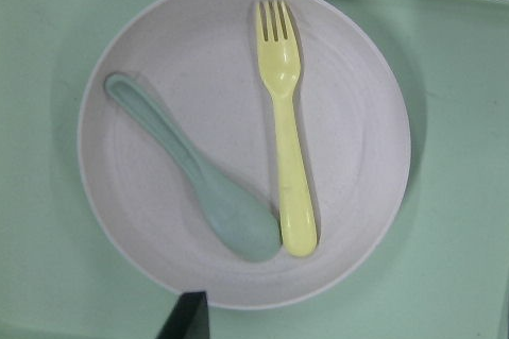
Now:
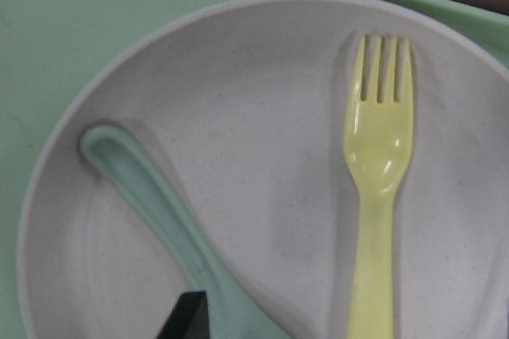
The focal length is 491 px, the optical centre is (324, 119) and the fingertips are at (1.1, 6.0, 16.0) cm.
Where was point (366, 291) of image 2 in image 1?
[285, 156]
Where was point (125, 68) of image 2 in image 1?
[124, 38]
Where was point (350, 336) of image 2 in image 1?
[280, 186]
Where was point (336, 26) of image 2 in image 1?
out of view
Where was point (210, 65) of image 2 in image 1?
[174, 32]
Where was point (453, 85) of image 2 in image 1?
[317, 24]
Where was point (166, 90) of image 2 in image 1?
[150, 51]
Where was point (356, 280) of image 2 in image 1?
[278, 150]
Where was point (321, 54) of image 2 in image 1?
[238, 16]
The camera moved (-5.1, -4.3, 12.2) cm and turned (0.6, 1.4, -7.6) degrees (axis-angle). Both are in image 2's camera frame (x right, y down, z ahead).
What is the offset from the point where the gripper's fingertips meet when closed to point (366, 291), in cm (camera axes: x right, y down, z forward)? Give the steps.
Match in image 1: (285, 156)
Lens distortion: small
Corrected for the turn = (285, 156) rotated by (-0.6, -1.4, 7.6) degrees = (268, 155)
Disparity in y = 155 - 291 = -136 px
Pixels from centre = 155 - 119 = 36 px
Depth = (focal length * move down - pixels from centre * move ahead) / disparity = (491 * (-4.3) - 36 * 12.2) / (-136) = (-2111.3 - 439.2) / (-136) = -2550.5 / (-136) = 18.8 cm
Right of the camera = (x - centre x) * depth / focal length = (366 - 324) * 18.8 / 491 = 1.6 cm
Down from the camera = (y - centre y) * depth / focal length = (291 - 119) * 18.8 / 491 = 6.6 cm
Offset = (right, down, depth) - fingertips = (1.6, 6.6, 18.8) - (1.1, 6.0, 16.0) = (0.5, 0.6, 2.8) cm
Between the fingers? no
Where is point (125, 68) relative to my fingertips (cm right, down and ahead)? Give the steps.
Match in image 1: (124, 38)
Lens distortion: small
Corrected for the turn = (124, 38) rotated by (-0.6, -1.4, 7.6) degrees = (123, 16)
Disparity in y = 16 - 68 = -52 px
Pixels from centre = 16 - 119 = -103 px
Depth = (focal length * move down - pixels from centre * move ahead) / disparity = (491 * (-4.3) - (-103) * 12.2) / (-52) = (-2111.3 - (-1256.6)) / (-52) = -854.7 / (-52) = 16.4 cm
Right of the camera = (x - centre x) * depth / focal length = (125 - 324) * 16.4 / 491 = -6.6 cm
Down from the camera = (y - centre y) * depth / focal length = (68 - 119) * 16.4 / 491 = -1.7 cm
Offset = (right, down, depth) - fingertips = (-6.6, -1.7, 16.4) - (1.1, 6.0, 16.0) = (-7.7, -7.7, 0.4) cm
Between the fingers? no
